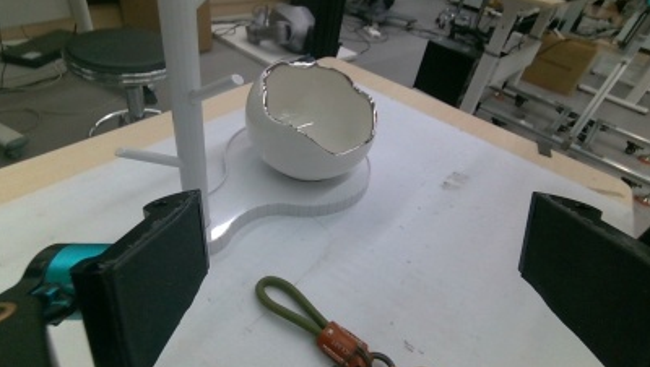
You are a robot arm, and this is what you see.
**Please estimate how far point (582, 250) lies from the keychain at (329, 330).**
Approximately 20.8 cm

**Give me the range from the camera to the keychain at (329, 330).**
Approximately 25.1 cm

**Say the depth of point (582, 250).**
Approximately 7.1 cm

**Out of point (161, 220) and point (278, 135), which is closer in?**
Point (161, 220)

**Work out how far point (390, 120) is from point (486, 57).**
Approximately 162.2 cm

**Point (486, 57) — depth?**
Approximately 186.0 cm

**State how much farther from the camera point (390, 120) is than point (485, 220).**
Approximately 14.7 cm

